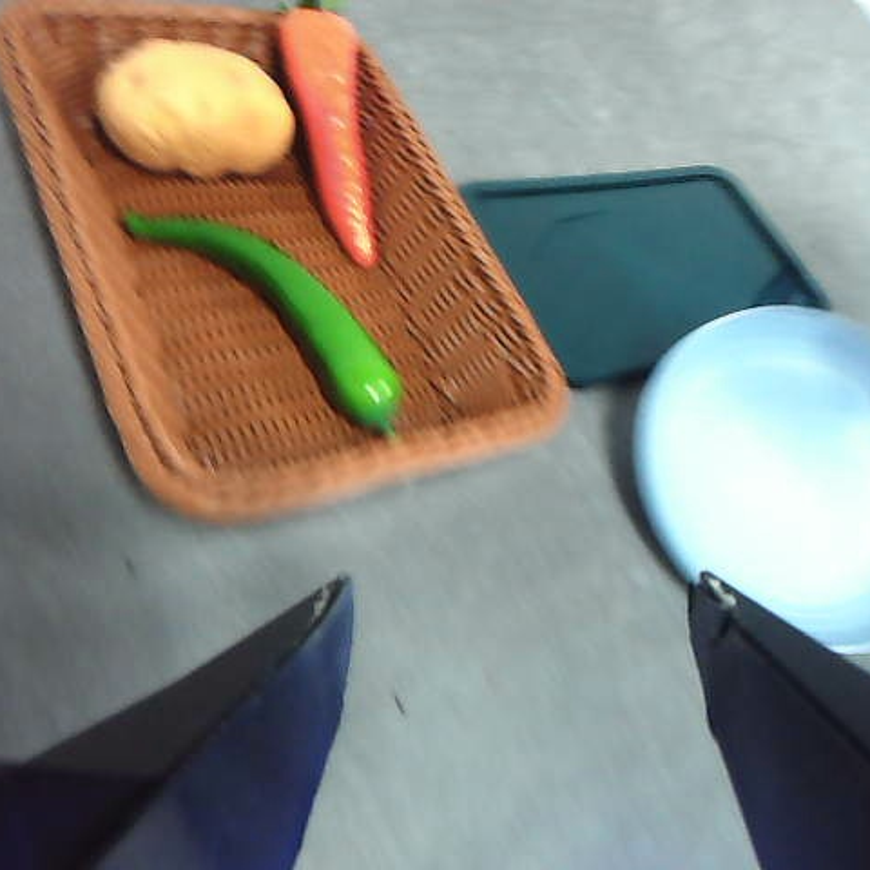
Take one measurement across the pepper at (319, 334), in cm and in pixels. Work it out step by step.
Physical span ≈ 14.4 cm
Edge pixels: (179, 218), (399, 401)
Apparent span = √((399 - 179)² + (401 - 218)²) = 286 px
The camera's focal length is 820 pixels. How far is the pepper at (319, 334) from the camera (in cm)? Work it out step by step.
Depth = focal length × physical span / apparent span = 820 × 14.4 / 286 = 41.3 cm
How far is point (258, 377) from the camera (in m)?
0.393
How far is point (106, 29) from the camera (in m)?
0.417
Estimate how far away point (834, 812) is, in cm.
8.8
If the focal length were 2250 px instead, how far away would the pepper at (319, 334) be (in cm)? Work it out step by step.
Depth = focal length × physical span / apparent span = 2250 × 14.4 / 286 = 113.3 cm
